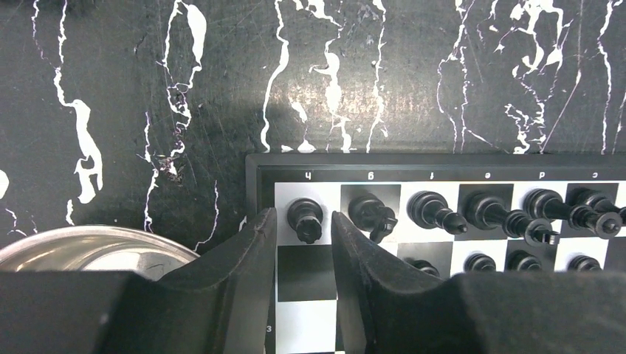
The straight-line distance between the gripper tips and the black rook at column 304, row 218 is 0.003m.
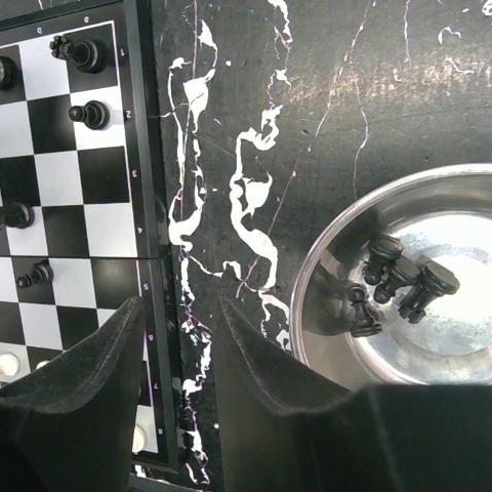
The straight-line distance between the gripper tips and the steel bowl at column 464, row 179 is 0.121m.
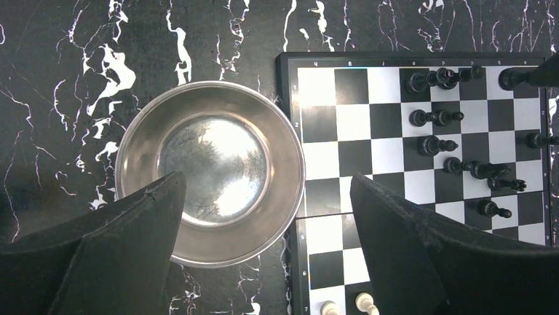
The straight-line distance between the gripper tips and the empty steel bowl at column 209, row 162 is 0.128m.
